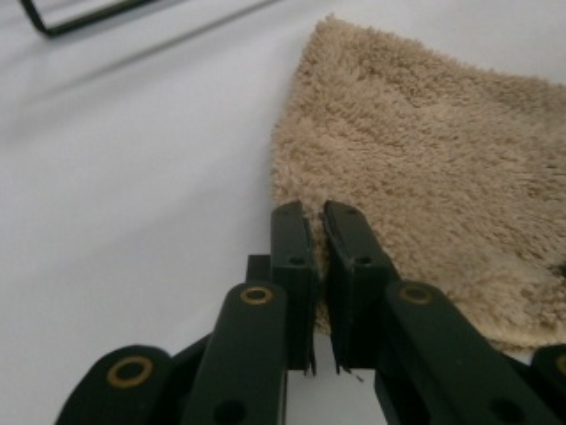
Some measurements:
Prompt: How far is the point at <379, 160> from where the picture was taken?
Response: Close to 12.5 centimeters.

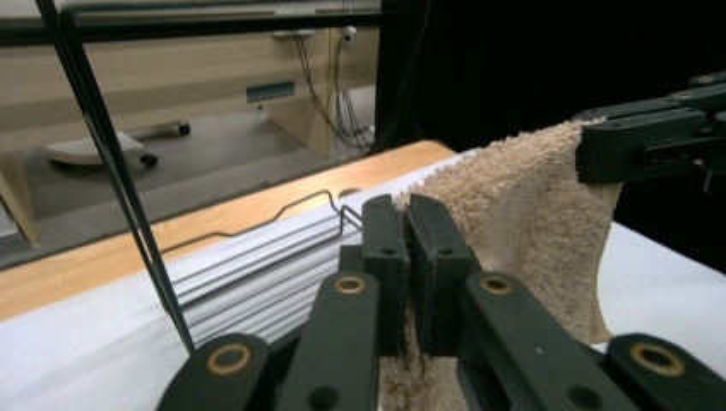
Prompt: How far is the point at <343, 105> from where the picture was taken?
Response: Close to 177.1 centimeters.

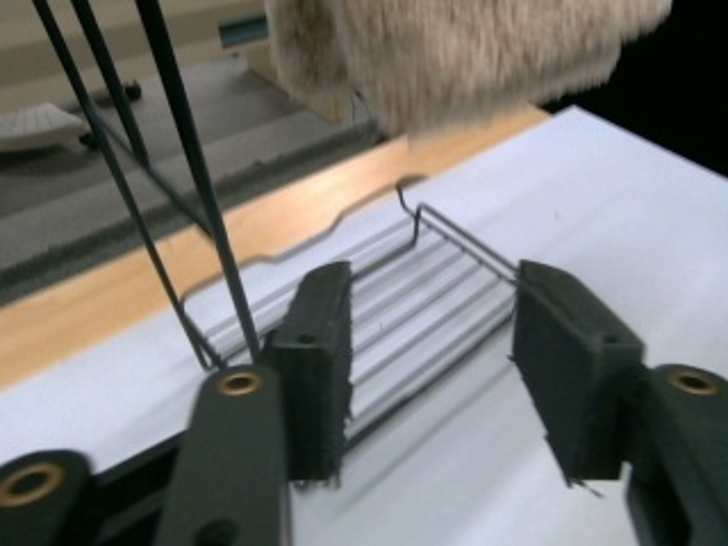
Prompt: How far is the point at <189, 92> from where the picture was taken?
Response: Close to 186.1 centimeters.

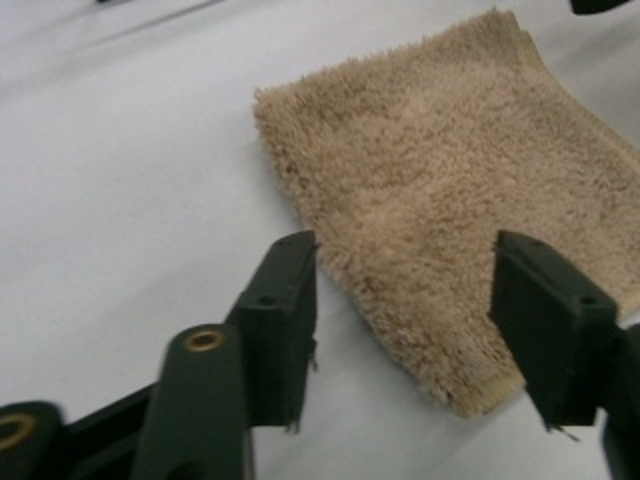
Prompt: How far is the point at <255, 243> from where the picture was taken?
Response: Close to 15.1 centimeters.

